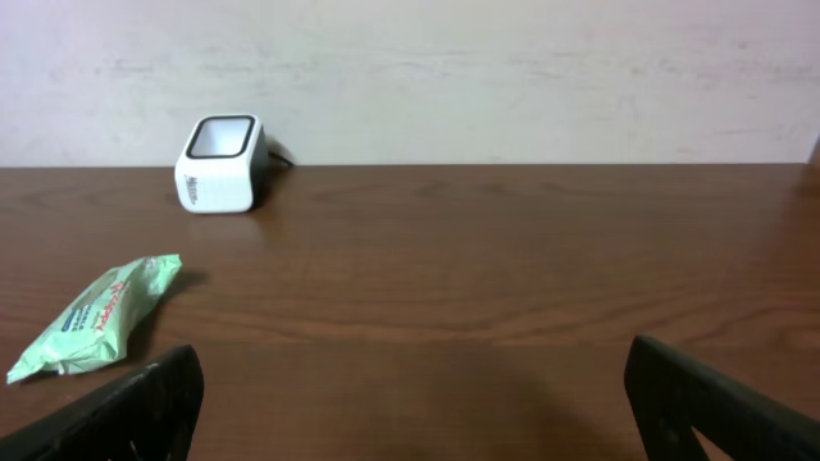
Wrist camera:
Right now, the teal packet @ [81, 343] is 298 millimeters from the gripper tips.
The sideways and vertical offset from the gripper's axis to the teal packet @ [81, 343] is 226 millimeters left and 120 millimeters down.
